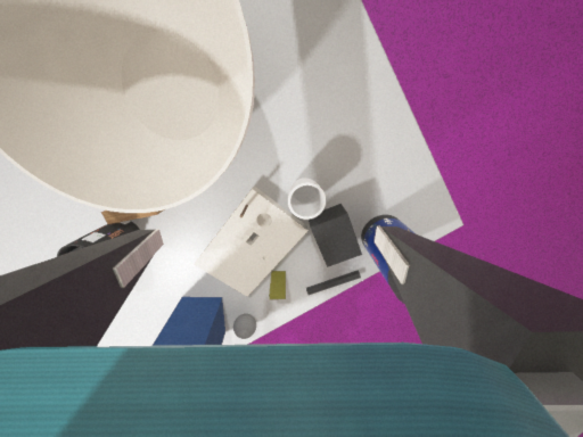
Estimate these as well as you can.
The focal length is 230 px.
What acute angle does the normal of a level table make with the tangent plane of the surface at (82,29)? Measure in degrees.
38°.
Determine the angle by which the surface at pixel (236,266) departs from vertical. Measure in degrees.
90°.
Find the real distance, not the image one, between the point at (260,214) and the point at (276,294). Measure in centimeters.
12 centimetres.
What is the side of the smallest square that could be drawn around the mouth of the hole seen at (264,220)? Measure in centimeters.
2 centimetres.
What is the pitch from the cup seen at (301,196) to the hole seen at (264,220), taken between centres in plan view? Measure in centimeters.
7 centimetres.
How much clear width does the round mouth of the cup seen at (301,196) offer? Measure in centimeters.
4 centimetres.
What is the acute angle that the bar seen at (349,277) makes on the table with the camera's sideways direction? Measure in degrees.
22°.
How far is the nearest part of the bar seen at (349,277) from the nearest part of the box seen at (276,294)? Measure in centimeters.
4 centimetres.
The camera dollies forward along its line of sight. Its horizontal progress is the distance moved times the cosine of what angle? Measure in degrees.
68°.
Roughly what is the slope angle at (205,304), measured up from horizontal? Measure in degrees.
90°.
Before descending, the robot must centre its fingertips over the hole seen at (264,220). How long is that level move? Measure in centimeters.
8 centimetres.
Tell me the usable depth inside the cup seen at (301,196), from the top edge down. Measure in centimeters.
5 centimetres.
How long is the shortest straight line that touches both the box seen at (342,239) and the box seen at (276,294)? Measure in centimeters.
7 centimetres.
